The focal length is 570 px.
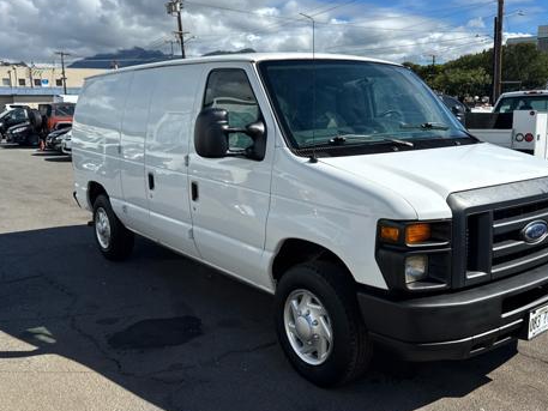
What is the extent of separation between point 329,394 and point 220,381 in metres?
0.76

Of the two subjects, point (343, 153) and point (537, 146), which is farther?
point (537, 146)

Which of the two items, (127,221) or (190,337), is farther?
(127,221)

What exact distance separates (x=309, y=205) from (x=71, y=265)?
426 centimetres

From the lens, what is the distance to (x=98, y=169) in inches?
260

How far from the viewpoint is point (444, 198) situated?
3.04m

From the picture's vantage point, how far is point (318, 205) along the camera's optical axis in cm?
341

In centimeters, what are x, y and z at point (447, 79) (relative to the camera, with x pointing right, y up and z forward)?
(2258, 1635, 7277)

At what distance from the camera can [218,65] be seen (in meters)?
4.45

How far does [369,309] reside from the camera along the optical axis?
3.14m

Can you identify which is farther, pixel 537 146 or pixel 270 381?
pixel 537 146

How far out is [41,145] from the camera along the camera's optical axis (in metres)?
24.4

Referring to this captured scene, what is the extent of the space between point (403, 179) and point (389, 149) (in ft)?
2.12

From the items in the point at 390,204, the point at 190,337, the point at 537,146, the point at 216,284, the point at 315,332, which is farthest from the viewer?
the point at 537,146

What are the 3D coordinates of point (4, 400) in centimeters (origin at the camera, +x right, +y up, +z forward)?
(-171, -124, 368)

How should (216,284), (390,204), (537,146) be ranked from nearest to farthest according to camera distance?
(390,204) < (216,284) < (537,146)

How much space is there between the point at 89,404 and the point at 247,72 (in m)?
2.46

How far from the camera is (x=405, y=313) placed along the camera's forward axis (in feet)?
9.77

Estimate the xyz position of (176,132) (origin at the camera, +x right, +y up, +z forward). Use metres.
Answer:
(-0.83, 0.63, 4.88)

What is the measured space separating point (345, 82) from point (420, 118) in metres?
0.66

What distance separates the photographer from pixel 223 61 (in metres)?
4.40

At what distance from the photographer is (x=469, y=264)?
10.2 feet

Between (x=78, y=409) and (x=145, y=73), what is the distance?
3.30 meters
